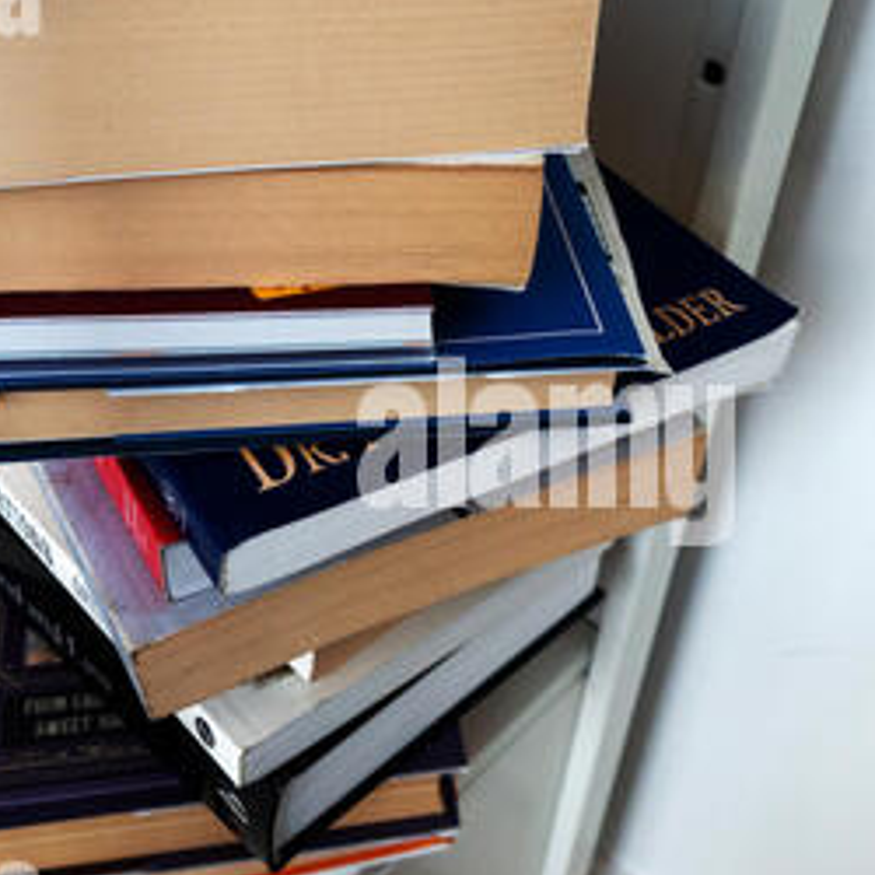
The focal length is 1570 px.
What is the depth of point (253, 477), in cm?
42.7
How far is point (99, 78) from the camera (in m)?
0.358
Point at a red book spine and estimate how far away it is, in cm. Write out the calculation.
Location: (141, 512)
Endpoints: (110, 456), (166, 593)
Size in the image = sqrt((166 - 110)^2 + (593 - 456)^2) = 148 px
True size ≈ 4.1 cm
Distance = focal length * true size / size in the image = 1570 * 4.1 / 148 = 43.5 cm
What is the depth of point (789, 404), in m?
0.650
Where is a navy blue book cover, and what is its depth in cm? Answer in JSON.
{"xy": [463, 330], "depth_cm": 42.6}
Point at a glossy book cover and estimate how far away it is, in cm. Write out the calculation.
Location: (334, 467)
Endpoints: (180, 523), (761, 285)
Size in the image = sqrt((761 - 180)^2 + (523 - 285)^2) = 628 px
True size ≈ 18.8 cm
Distance = focal length * true size / size in the image = 1570 * 18.8 / 628 = 47.0 cm
